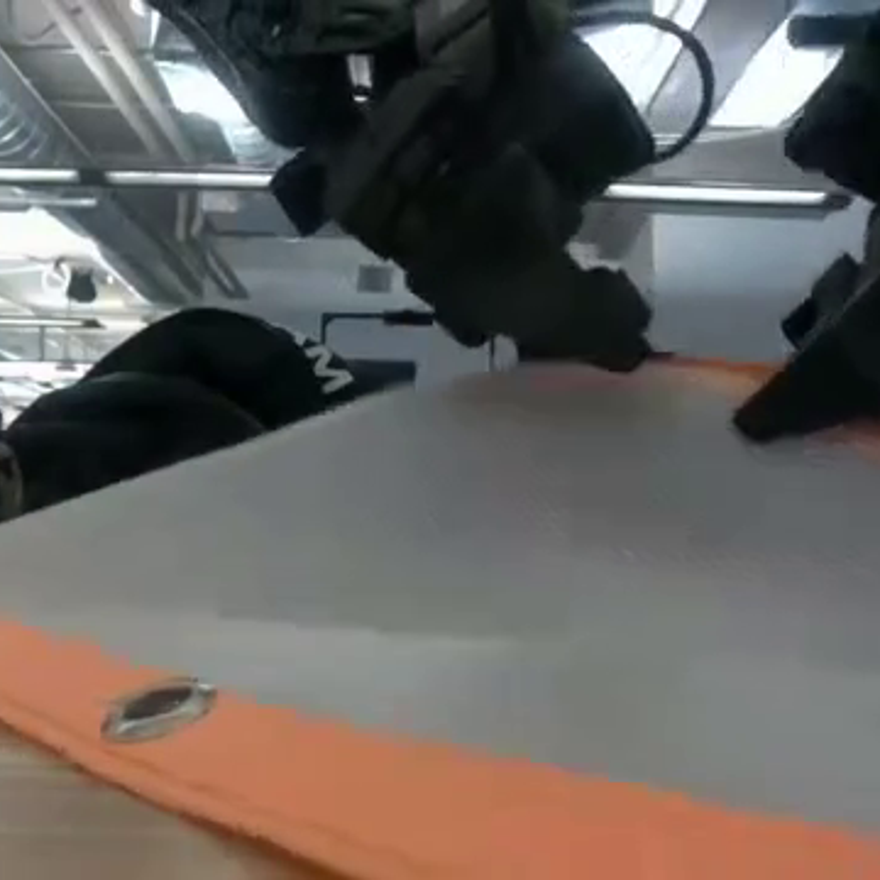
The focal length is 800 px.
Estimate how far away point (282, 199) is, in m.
0.38
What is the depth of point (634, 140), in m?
0.32
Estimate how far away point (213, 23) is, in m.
0.35
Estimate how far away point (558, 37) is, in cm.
36.0
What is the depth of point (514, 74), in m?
0.36
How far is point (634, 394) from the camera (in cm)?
29.9
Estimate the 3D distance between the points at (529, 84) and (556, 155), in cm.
2.9
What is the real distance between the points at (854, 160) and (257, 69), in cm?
24.2
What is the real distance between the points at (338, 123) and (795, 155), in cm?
19.3
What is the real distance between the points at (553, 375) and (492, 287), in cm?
7.4
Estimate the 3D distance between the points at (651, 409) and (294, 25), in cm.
22.6
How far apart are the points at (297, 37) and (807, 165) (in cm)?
21.6
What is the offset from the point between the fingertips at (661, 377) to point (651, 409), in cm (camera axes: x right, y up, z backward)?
0.5, -1.0, -2.8
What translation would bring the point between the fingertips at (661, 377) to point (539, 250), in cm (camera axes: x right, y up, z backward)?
-4.2, 4.2, 0.4
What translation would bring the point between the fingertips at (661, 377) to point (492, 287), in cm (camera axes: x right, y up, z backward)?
-5.7, 3.0, 0.2
